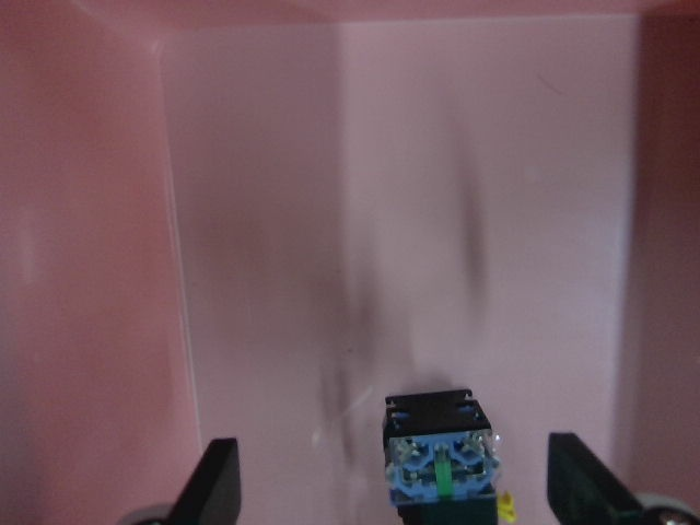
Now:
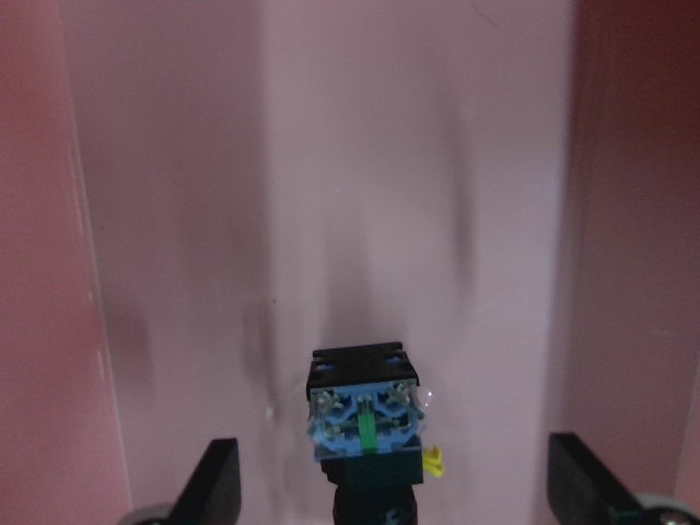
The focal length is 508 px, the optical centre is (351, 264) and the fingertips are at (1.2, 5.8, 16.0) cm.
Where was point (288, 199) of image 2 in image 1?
[363, 257]
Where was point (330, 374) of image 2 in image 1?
[406, 422]
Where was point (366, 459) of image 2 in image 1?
[443, 506]
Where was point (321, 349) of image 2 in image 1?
[393, 395]
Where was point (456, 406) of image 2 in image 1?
[525, 451]
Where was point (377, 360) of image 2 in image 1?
[450, 408]
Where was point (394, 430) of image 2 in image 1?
[469, 477]
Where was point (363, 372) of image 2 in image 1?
[438, 421]
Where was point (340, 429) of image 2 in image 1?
[417, 476]
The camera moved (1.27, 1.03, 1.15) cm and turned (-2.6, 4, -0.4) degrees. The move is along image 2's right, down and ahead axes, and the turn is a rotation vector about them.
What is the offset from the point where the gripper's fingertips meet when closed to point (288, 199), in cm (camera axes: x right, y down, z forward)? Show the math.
Match in image 1: (363, 257)
Lens distortion: small
Corrected for the turn = (363, 257) rotated by (2.6, -4, 0.4) degrees = (328, 234)
Parallax in x = 328 - 288 = 40 px
Pixels from centre = 328 - 351 = -23 px
Depth = (focal length · move right - pixels from centre · move ahead) / parallax = (508 · 1.27 - (-23) · 1.15) / 40 = (645.16 - (-26.45)) / 40 = 671.61 / 40 = 16.8 cm
Right of the camera = (x - centre x) · depth / focal length = (288 - 351) · 16.8 / 508 = -2.1 cm
Down from the camera = (y - centre y) · depth / focal length = (199 - 264) · 16.8 / 508 = -2.1 cm
From the fingertips = (right, down, depth) - fingertips = (-2.1, -2.1, 16.8) - (1.2, 5.8, 16.0) = (-3.3, -7.9, 0.8) cm
If I closed now, would that point be between the fingertips? no
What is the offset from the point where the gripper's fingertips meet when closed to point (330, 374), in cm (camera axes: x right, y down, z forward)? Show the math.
Match in image 1: (406, 422)
Lens distortion: small
Corrected for the turn = (406, 422) rotated by (2.6, -4, 0.4) degrees = (369, 397)
Parallax in x = 369 - 330 = 39 px
Pixels from centre = 369 - 351 = 18 px
Depth = (focal length · move right - pixels from centre · move ahead) / parallax = (508 · 1.27 - 18 · 1.15) / 39 = (645.16 - 20.7) / 39 = 624.46 / 39 = 16.0 cm
Right of the camera = (x - centre x) · depth / focal length = (330 - 351) · 16.0 / 508 = -0.7 cm
Down from the camera = (y - centre y) · depth / focal length = (374 - 264) · 16.0 / 508 = 3.5 cm
From the fingertips = (right, down, depth) - fingertips = (-0.7, 3.5, 16.0) - (1.2, 5.8, 16.0) = (-1.9, -2.3, 0.0) cm
If I closed now, would that point be between the fingertips? no
